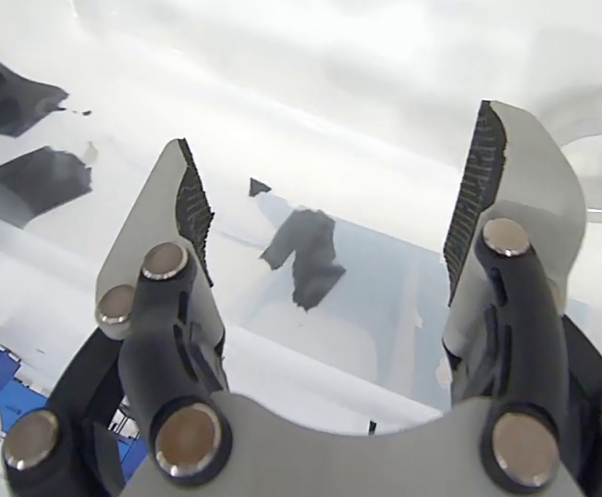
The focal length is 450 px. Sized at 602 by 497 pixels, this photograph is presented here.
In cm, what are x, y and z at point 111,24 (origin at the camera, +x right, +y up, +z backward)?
(-9.0, 10.2, -19.8)

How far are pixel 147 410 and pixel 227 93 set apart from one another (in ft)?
0.53

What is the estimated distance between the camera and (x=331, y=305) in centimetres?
16.0

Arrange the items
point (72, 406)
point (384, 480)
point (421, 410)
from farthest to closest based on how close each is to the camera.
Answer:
point (421, 410), point (72, 406), point (384, 480)

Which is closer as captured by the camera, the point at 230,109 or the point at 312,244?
the point at 312,244

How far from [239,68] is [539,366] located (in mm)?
167

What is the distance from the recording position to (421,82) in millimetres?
155

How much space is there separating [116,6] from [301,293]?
0.15m

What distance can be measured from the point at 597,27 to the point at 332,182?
116 mm

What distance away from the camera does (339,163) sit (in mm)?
197

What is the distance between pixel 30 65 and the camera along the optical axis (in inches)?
7.92

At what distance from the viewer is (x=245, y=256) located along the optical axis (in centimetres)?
16.8

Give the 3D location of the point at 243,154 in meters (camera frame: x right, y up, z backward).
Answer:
(-0.026, 0.041, -0.193)

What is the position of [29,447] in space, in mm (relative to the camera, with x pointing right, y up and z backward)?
(-42, -30, -80)

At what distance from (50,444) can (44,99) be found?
16.7 centimetres

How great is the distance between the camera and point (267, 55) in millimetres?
175

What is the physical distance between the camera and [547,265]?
0.276 ft

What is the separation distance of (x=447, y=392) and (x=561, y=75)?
4.36 inches

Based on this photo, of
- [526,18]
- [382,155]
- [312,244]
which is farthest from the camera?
[382,155]

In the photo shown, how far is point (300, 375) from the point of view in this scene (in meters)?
0.15

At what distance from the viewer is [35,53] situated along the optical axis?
20.4 centimetres

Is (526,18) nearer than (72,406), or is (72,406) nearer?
(72,406)

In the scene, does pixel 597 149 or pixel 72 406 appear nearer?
pixel 72 406
